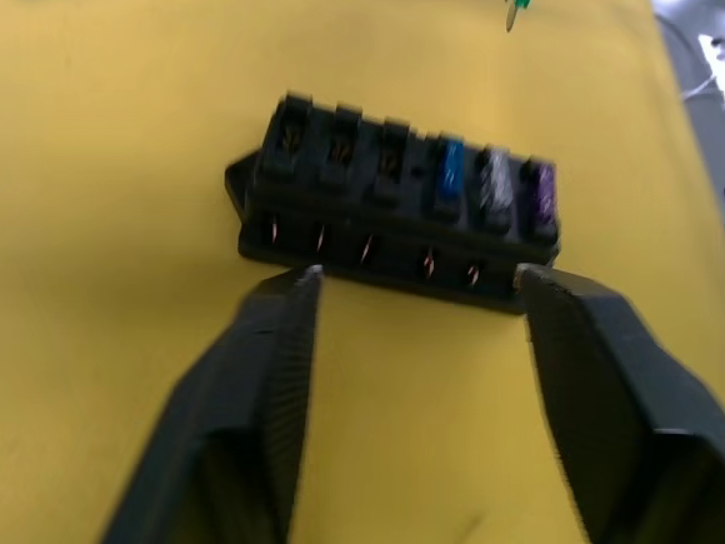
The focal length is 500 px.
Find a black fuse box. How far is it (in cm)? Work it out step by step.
Position in the image: (389, 205)
Edges: (229, 167), (558, 237)
Size in the image = √((558 - 229)² + (237 - 167)²) = 336 px
Physical size ≈ 10.0 cm
Distance = focal length × physical size / size in the image = 500 × 10.0 / 336 = 14.9 cm
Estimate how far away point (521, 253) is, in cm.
14.1
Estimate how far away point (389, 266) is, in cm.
14.6
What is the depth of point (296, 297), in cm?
7.7
